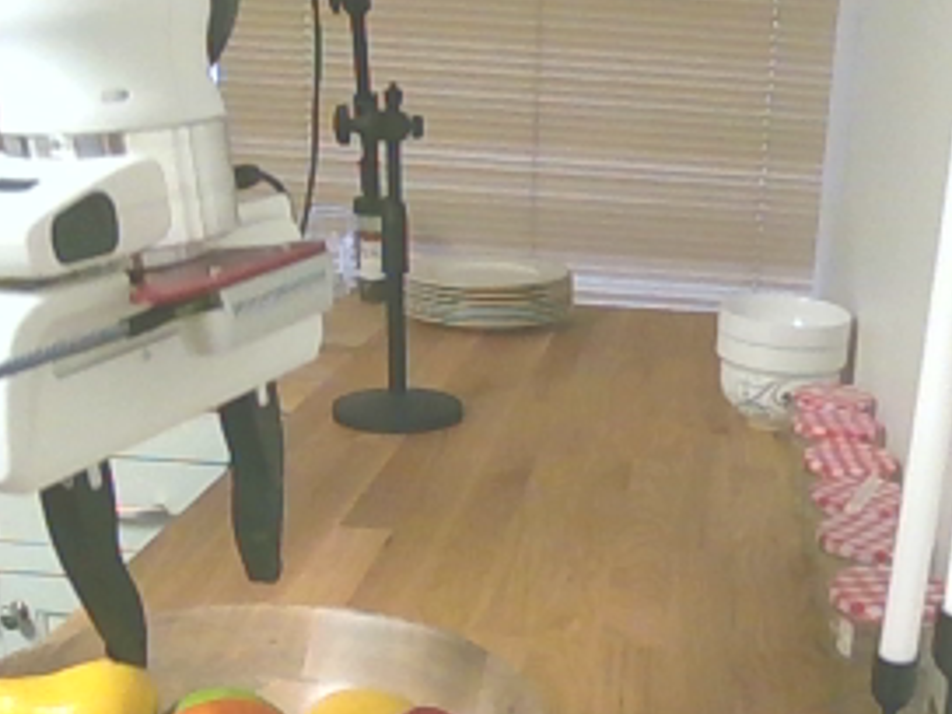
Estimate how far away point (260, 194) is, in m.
0.621
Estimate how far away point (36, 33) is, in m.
0.493
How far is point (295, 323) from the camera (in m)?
0.631
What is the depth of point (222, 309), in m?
0.586
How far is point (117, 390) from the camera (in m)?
0.535
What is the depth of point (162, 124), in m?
0.512
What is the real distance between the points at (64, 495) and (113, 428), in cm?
3.3
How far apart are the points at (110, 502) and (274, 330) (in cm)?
11.5
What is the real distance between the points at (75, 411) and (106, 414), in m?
0.016
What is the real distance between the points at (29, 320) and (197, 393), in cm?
9.9
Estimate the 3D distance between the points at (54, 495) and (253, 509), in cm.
11.0
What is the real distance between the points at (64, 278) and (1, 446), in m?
0.065
